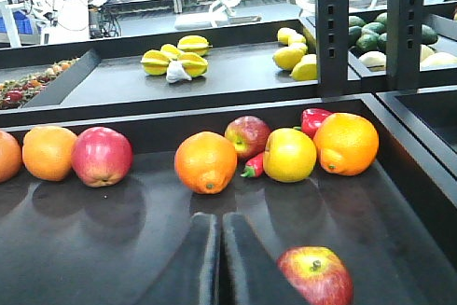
Does the photo show an apple? True or false? Answer: true
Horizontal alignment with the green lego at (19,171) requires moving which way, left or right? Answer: green lego not found
